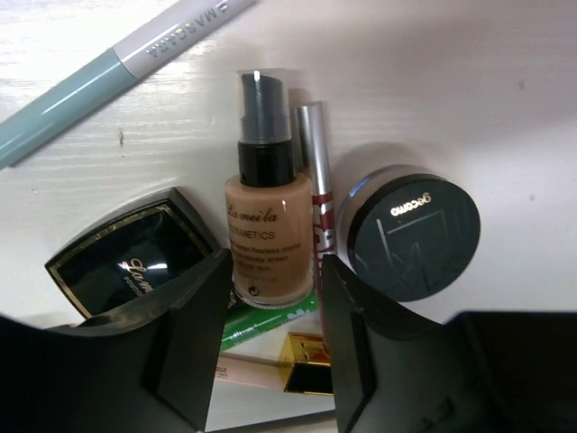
Input: Sweeping your gaze up the frame from its lower edge, which would you notice first, the foundation bottle at x=269, y=198 or the green tube?
Output: the green tube
Input: After rotating the image 180 degrees, would the green tube be shown higher than the foundation bottle at x=269, y=198?
Output: yes
